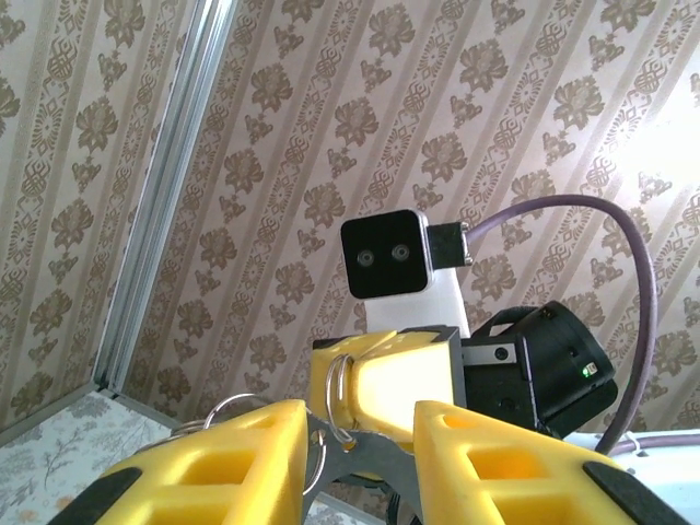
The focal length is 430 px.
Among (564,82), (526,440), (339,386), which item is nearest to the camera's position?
(526,440)

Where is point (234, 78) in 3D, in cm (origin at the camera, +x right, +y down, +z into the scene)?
(-18.4, -28.6, 65.5)

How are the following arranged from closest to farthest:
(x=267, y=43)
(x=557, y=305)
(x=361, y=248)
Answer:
(x=361, y=248) < (x=557, y=305) < (x=267, y=43)

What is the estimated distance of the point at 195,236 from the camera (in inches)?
28.01

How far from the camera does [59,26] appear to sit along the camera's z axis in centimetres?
43.4

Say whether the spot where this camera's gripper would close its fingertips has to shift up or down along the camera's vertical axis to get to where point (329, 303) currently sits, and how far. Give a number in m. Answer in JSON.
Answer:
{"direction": "down", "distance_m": 0.031}

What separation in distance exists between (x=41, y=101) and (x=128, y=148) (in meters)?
0.16

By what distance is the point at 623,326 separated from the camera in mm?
628

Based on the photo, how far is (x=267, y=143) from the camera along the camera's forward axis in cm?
66.5

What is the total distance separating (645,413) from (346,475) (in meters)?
0.69

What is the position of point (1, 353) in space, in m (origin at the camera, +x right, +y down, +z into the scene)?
(-0.450, 0.116, 0.539)

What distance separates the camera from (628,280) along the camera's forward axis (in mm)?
615

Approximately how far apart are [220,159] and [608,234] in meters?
0.60

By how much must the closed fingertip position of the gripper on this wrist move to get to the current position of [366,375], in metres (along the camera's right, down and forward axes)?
(0.002, -0.002, 0.027)

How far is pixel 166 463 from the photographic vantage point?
0.07 metres

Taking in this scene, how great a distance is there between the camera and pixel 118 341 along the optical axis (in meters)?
0.75

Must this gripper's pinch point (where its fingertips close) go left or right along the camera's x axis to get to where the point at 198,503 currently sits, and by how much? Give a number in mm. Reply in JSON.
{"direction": "left", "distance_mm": 23}

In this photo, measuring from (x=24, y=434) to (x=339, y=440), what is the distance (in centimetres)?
66.4

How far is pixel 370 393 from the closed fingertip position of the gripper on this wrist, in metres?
0.03

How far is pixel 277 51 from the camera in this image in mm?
638

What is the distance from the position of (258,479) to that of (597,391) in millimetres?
253

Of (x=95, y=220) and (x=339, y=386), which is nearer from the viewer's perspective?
(x=339, y=386)

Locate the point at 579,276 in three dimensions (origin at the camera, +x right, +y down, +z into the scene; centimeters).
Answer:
(33.3, 1.9, 62.5)

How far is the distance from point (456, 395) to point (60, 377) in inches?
29.13

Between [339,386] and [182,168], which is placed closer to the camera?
[339,386]

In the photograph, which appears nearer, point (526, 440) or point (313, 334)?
point (526, 440)

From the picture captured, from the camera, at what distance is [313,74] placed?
635 mm
